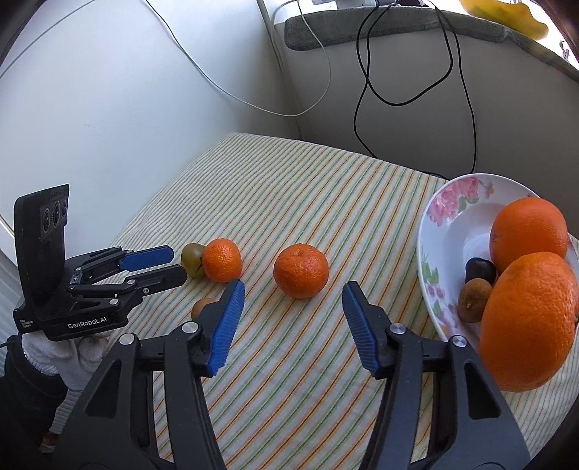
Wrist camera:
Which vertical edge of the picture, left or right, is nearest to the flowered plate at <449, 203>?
right
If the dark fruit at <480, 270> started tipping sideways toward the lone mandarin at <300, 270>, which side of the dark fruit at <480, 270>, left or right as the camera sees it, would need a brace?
left
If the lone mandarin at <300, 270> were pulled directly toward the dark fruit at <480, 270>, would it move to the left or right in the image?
right
